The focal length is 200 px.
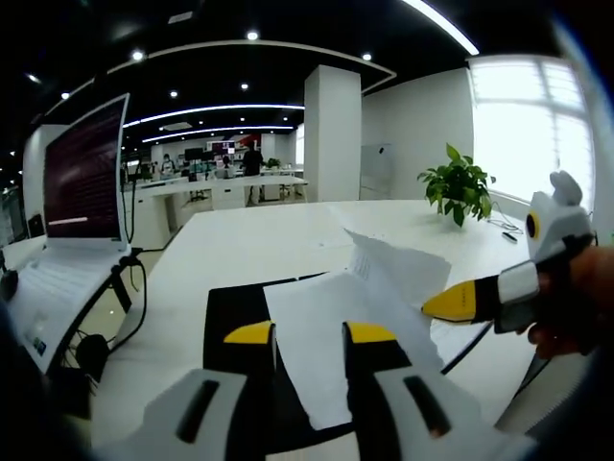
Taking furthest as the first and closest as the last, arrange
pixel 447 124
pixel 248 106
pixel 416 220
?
pixel 248 106, pixel 447 124, pixel 416 220

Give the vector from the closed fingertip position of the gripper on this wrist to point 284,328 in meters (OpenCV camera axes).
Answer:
(-0.042, 0.090, 0.164)

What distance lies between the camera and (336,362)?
0.217 meters

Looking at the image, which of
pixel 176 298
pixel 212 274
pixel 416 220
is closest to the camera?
pixel 176 298

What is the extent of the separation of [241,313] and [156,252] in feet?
8.116

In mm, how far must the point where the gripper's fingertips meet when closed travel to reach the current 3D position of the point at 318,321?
197

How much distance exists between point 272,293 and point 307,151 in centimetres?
301.6

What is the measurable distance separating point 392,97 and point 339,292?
372.8 cm

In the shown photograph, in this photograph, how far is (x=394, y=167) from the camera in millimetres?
3002

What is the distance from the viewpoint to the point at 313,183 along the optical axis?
298.5 centimetres

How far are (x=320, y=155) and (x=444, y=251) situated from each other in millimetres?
2477

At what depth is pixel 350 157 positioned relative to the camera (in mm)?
2916

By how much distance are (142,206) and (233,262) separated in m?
2.201

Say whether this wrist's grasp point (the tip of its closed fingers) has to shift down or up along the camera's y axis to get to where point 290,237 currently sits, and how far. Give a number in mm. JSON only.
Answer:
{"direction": "up", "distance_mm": 36}

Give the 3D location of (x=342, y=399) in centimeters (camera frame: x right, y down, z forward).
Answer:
(3.6, 18.8, 16.6)

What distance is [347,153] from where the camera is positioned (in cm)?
287.3

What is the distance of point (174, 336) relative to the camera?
9.17 inches

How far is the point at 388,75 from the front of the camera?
8.597 ft

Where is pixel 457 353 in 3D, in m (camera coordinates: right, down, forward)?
(0.208, 0.174, 0.187)

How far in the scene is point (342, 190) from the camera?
9.971 ft

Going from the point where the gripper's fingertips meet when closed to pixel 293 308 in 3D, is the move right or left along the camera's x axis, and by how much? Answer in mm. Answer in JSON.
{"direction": "left", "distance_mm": 31}

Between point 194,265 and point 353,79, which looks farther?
point 353,79

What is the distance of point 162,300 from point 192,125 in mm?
6860

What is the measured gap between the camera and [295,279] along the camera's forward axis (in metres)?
0.414

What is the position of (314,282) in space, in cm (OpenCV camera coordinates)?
(0.9, 10.5, 39.8)

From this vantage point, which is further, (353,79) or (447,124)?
(353,79)

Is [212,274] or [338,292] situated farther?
[212,274]
